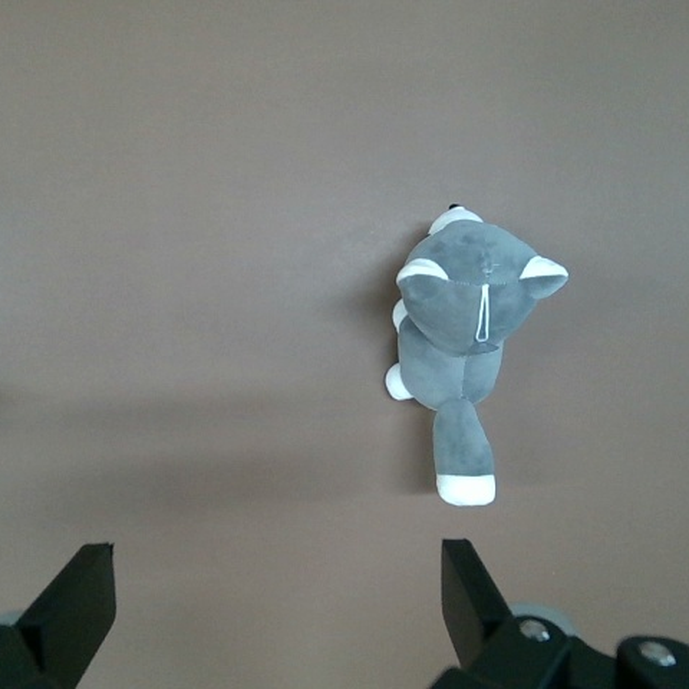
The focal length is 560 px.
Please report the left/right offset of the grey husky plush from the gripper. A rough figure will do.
141 millimeters right, more or less.
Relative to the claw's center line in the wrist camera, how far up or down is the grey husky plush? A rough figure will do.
The grey husky plush is 80 millimeters up.
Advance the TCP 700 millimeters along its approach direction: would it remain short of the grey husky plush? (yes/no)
no
